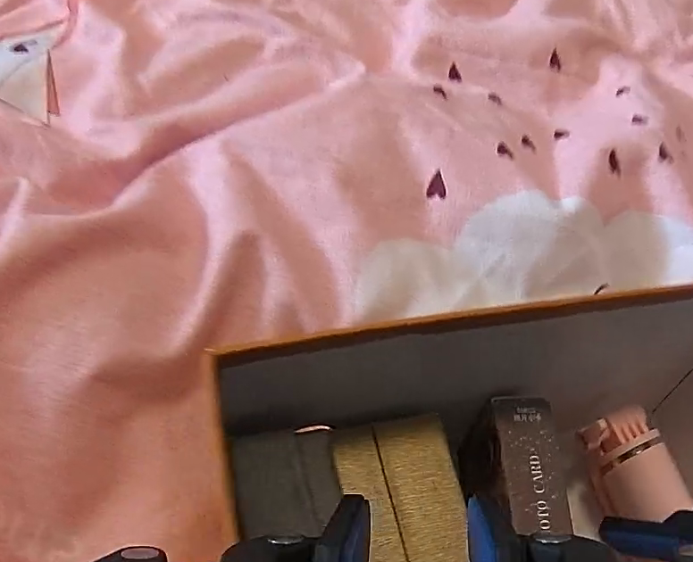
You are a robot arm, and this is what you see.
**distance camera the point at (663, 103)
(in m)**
Around 0.427 m.

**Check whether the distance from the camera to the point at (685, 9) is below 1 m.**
Yes.

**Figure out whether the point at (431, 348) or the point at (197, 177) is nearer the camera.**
The point at (431, 348).

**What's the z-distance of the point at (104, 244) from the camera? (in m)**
Around 0.277 m.

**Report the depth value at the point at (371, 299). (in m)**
Around 0.296 m.

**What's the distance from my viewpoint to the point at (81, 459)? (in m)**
Around 0.242 m.

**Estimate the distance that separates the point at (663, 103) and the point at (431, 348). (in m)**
Around 0.330 m.

